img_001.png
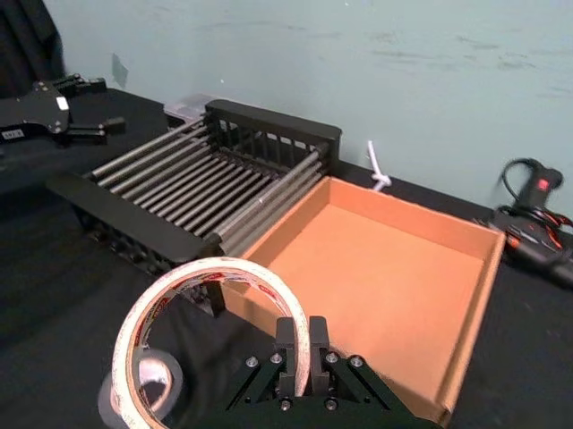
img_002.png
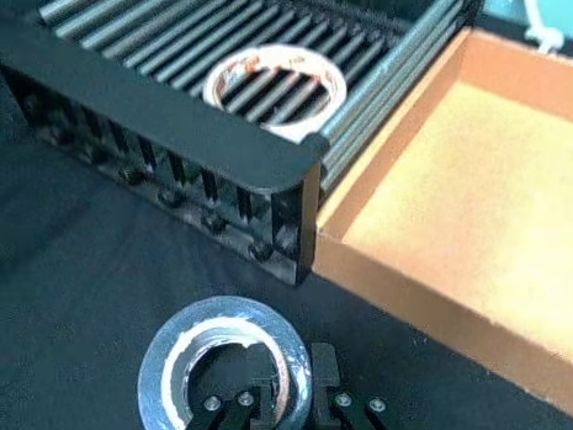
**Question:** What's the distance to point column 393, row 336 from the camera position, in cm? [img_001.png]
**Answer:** 30.7 cm.

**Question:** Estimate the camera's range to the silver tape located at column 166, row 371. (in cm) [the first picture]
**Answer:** 26.3 cm.

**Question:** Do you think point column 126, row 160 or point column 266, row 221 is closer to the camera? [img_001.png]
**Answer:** Point column 266, row 221.

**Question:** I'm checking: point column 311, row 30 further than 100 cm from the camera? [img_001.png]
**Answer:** No.

